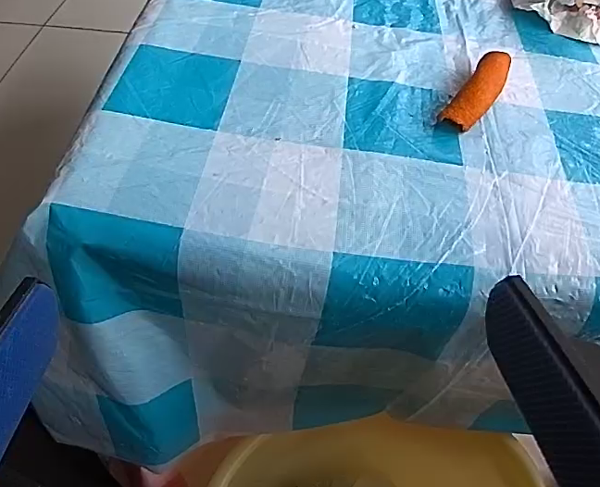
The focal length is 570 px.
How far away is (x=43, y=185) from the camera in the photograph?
0.762m

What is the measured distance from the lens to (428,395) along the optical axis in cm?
27.8

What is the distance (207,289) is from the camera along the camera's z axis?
0.214m

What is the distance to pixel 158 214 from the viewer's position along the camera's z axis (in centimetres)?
21.0

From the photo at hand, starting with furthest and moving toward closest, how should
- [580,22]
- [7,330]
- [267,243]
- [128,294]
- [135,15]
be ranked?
[135,15], [580,22], [128,294], [267,243], [7,330]

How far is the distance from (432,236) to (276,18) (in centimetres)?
16.6

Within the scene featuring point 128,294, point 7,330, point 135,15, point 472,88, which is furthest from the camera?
point 135,15

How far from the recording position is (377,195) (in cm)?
22.7

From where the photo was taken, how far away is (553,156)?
0.255 m

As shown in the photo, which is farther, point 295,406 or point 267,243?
point 295,406

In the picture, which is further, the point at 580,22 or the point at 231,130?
the point at 580,22

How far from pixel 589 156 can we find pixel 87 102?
2.665 feet

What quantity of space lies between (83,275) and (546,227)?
0.188 m

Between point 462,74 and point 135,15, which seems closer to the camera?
point 462,74

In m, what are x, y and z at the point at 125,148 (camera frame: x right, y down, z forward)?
(-0.073, -0.038, 0.229)

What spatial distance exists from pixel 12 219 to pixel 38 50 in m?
0.406

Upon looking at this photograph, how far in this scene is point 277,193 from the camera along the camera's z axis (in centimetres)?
22.3

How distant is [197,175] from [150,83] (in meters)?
0.065

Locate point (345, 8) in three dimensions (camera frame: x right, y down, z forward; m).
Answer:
(0.028, -0.138, 0.318)

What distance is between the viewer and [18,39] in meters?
0.960

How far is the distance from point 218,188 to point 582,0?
263 millimetres

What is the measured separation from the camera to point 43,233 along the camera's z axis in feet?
0.682

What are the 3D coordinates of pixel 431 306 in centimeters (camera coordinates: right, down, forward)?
(4.8, 2.5, 20.9)
